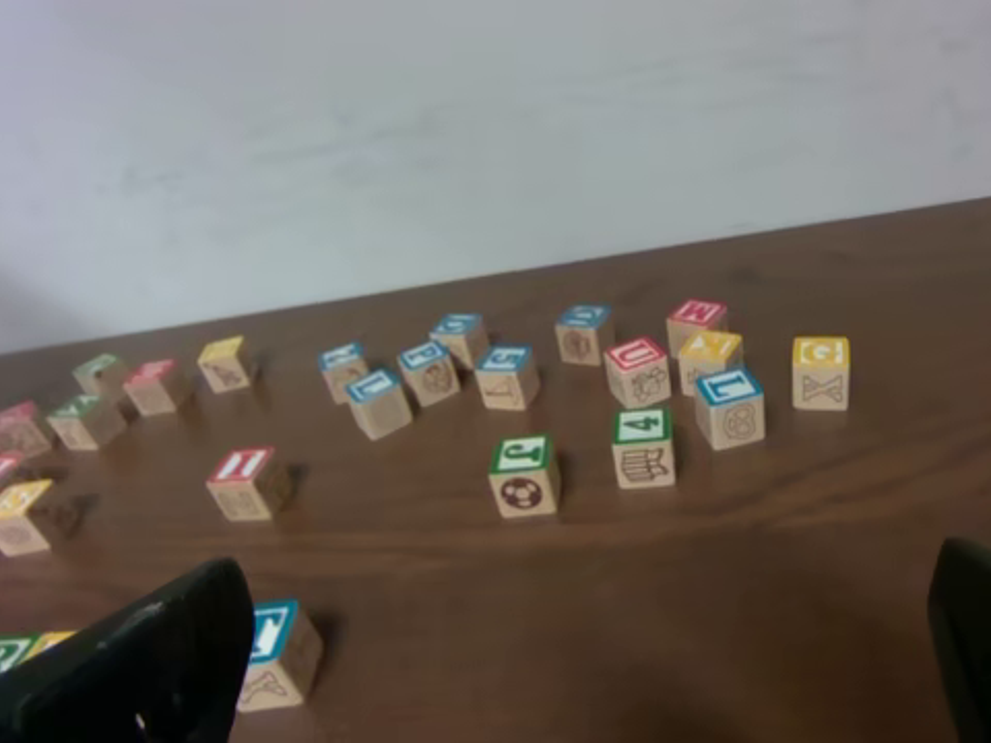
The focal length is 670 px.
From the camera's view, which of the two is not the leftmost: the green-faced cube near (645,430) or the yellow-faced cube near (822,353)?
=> the yellow-faced cube
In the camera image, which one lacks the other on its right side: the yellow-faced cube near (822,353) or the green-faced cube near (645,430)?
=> the yellow-faced cube
